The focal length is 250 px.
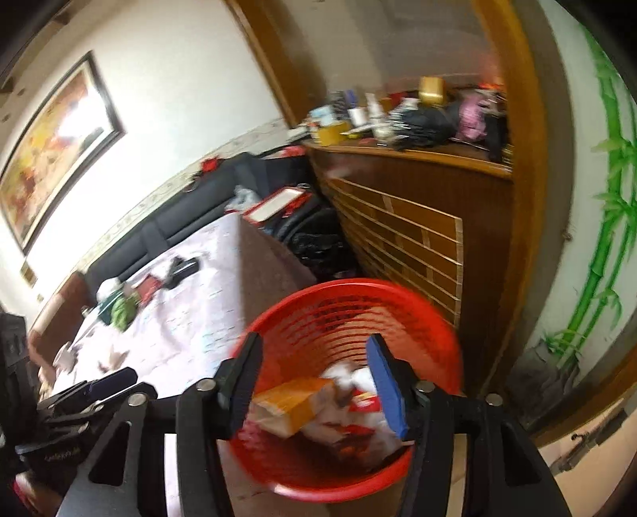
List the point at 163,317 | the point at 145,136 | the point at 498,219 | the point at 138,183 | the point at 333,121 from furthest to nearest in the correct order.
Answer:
the point at 138,183, the point at 145,136, the point at 333,121, the point at 163,317, the point at 498,219

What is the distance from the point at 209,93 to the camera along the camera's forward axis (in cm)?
127.4

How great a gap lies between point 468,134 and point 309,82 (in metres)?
1.121

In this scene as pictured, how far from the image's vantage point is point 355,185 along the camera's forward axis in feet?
2.063

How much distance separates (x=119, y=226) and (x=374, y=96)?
2.078m

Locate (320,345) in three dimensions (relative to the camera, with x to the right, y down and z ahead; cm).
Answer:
(0.7, 8.4, 28.3)

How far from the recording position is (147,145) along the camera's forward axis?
1.322m

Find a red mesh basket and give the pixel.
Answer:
(398, 302)

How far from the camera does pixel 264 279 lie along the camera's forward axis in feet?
1.755

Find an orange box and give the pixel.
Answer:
[297, 402]

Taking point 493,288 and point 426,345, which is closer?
point 426,345

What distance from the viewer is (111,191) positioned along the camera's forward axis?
1375mm

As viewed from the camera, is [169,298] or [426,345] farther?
[169,298]

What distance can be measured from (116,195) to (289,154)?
147.0 centimetres

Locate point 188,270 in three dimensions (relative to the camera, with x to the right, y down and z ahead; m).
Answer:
(-0.297, -0.009, 0.527)

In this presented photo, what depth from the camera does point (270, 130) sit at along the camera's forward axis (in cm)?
154.1

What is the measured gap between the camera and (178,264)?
1.868 ft

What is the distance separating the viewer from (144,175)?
143.1 cm

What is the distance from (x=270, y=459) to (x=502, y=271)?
0.408 meters
